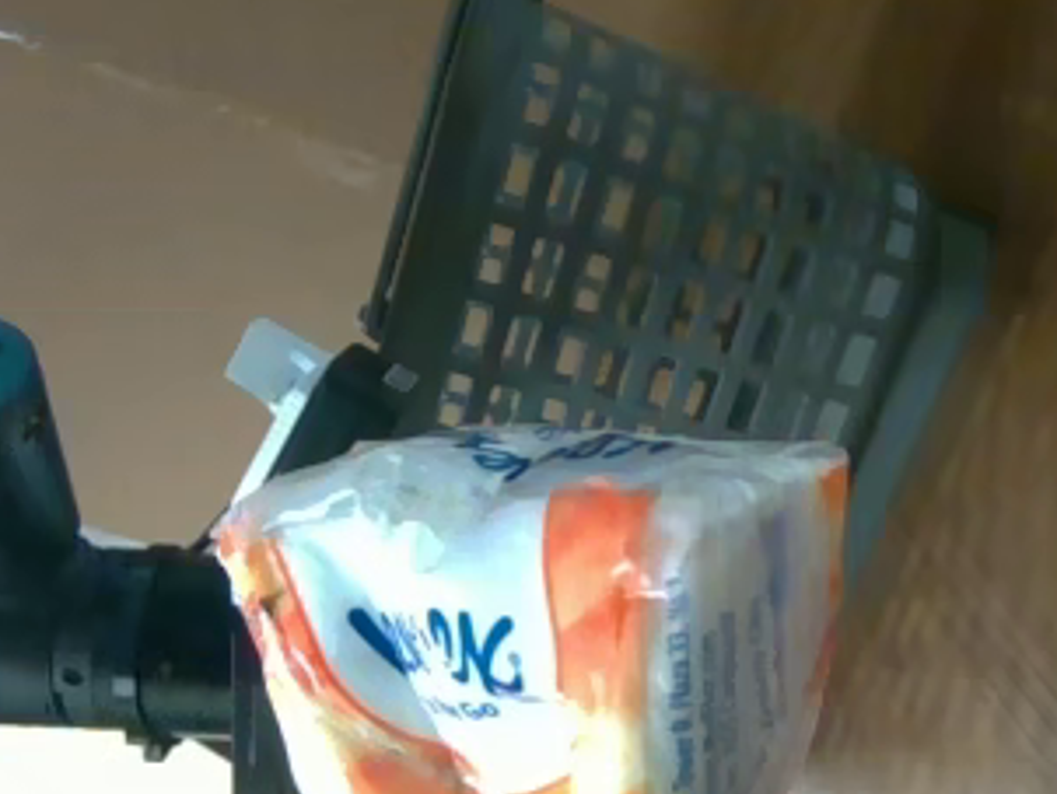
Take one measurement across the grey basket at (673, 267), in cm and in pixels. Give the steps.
Real span ≈ 28.6 cm
Edges: (408, 172), (967, 332)
Apparent span = √((967 − 408)² + (332 − 172)²) = 581 px
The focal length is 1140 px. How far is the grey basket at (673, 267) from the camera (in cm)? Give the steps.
Depth = focal length × real span ÷ apparent span = 1140 × 28.6 ÷ 581 = 56.1 cm
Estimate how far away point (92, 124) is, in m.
0.993
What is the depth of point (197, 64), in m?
0.987
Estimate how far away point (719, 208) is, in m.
0.531
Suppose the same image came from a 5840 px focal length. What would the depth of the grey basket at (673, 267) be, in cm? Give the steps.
Depth = focal length × real span ÷ apparent span = 5840 × 28.6 ÷ 581 = 287.5 cm
